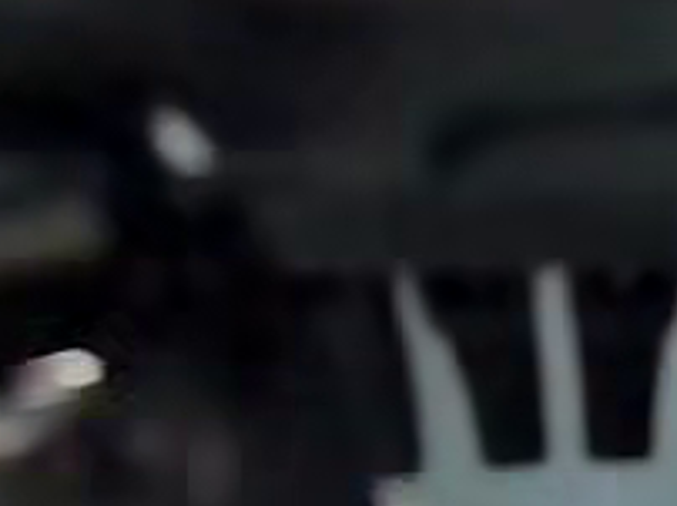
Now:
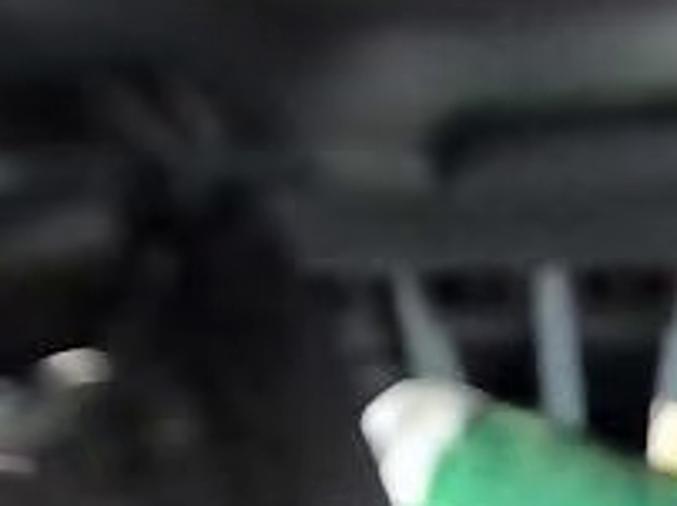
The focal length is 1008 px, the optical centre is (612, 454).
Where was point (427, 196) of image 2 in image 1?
on the gripper
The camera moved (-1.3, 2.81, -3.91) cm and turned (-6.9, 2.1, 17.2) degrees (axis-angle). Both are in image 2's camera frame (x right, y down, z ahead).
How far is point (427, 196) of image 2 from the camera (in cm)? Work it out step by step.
In image 1: it moves with the camera, so can't triangulate
Depth: about 6.3 cm
